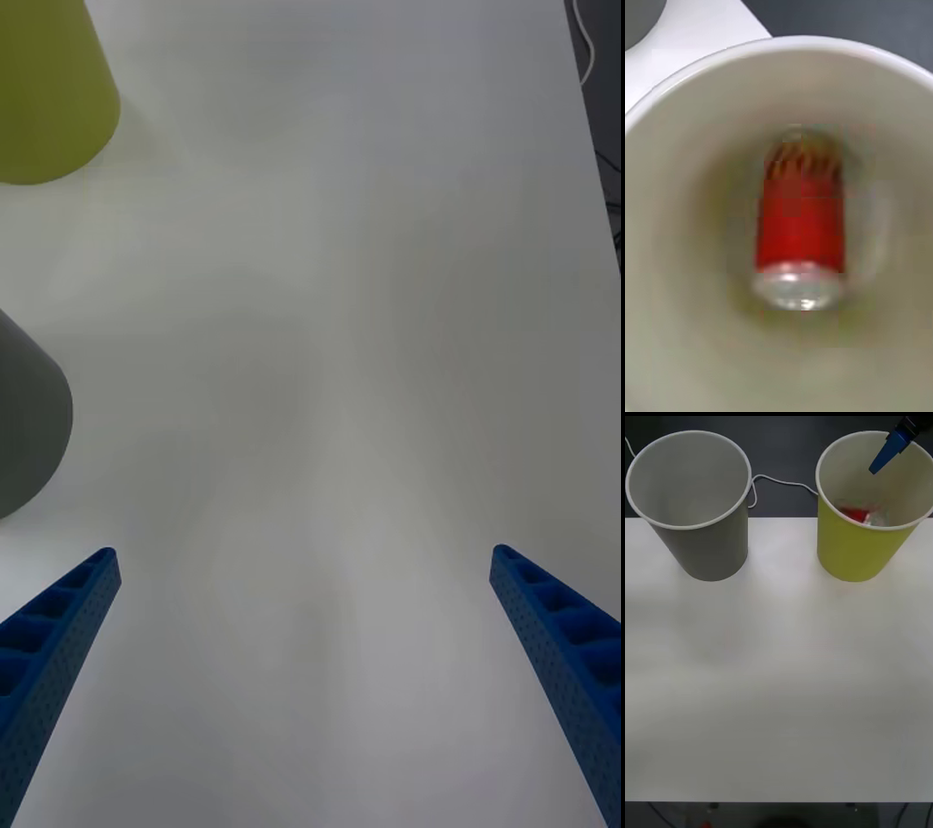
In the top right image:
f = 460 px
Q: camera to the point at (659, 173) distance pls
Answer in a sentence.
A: The point at (659, 173) appears at a camera distance of 25.5 centimeters.
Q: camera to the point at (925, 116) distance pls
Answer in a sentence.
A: The point at (925, 116) appears at a camera distance of 21.9 centimeters.
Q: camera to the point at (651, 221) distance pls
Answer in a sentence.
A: The point at (651, 221) appears at a camera distance of 27.1 centimeters.
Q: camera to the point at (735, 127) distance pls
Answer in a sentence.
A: The point at (735, 127) appears at a camera distance of 27.9 centimeters.
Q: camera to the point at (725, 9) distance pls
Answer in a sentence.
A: The point at (725, 9) appears at a camera distance of 43.5 centimeters.
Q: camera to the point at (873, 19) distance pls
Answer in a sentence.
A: The point at (873, 19) appears at a camera distance of 110.1 centimeters.
